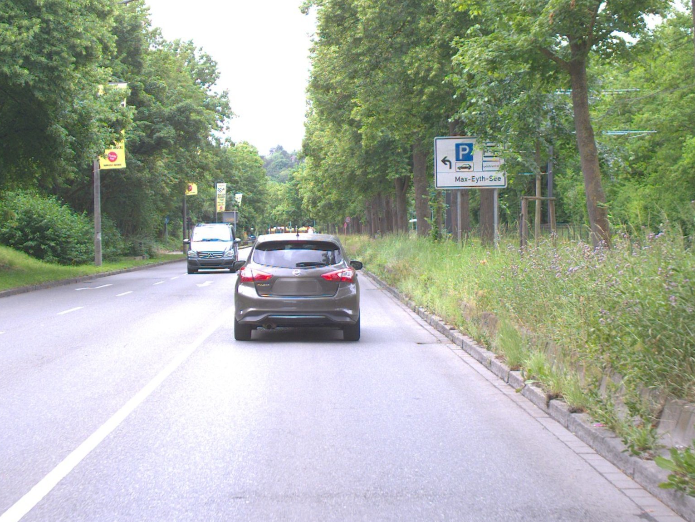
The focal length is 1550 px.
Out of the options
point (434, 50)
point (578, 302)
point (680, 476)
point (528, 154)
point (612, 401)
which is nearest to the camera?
point (680, 476)

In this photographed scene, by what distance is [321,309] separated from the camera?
20.6m

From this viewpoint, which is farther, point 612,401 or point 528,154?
point 528,154

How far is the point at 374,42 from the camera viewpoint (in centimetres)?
3854

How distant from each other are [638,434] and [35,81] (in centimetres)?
3405

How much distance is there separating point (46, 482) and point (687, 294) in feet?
13.9

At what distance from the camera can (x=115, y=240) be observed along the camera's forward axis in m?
65.3

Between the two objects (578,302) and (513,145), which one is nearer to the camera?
(578,302)

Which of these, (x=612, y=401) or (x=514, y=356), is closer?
(x=612, y=401)

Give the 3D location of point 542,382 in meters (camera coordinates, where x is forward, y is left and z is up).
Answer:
(14.33, -1.80, -1.11)

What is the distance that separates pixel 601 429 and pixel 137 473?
133 inches

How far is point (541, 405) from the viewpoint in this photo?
46.0ft

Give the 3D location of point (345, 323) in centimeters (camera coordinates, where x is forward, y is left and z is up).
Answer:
(2075, 3, -82)

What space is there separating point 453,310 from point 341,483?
15506 millimetres

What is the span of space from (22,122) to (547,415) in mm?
37789

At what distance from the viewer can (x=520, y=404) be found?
14.1 meters

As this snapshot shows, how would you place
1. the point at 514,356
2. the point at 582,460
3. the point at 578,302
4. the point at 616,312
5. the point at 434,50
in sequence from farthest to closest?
the point at 434,50 > the point at 514,356 > the point at 578,302 > the point at 616,312 > the point at 582,460

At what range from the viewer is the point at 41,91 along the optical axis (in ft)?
153

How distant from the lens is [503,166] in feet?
123

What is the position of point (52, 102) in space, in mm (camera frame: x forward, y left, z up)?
(47670, 9074, 4830)

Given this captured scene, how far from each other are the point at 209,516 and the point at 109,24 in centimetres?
3830

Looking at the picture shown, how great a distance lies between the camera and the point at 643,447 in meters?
10.1

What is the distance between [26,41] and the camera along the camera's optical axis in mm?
42399
